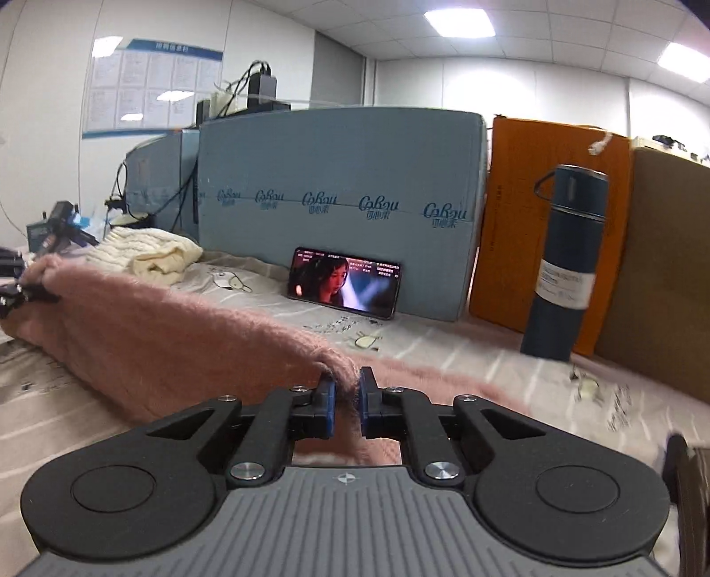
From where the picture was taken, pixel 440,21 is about 2.35 m away.
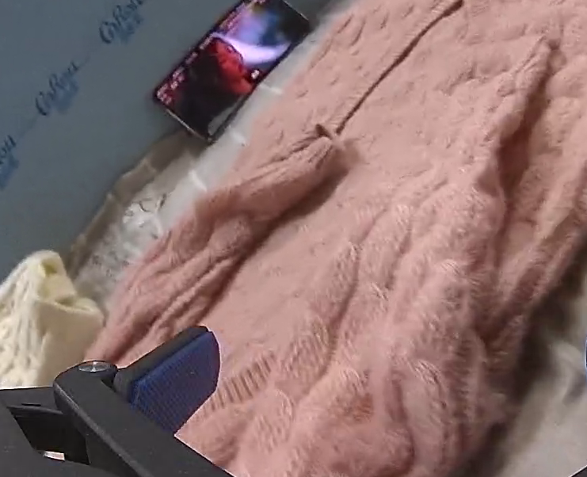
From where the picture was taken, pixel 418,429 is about 0.14 m away.
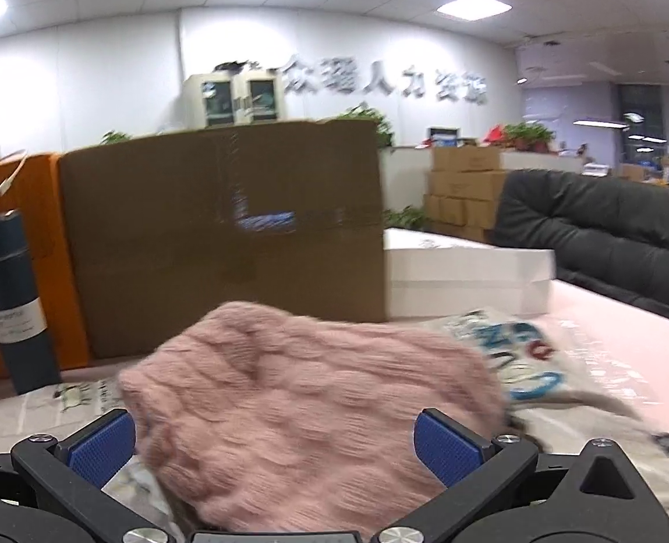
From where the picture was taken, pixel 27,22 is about 2.66 m away.
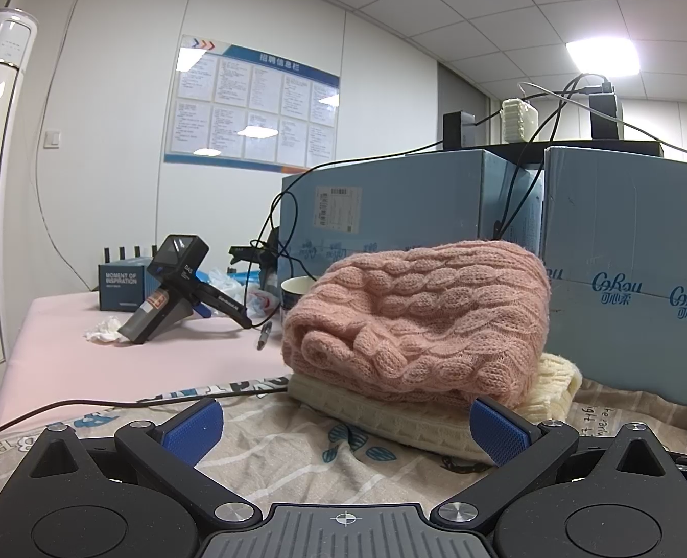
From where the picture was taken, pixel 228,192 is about 2.07 m away.
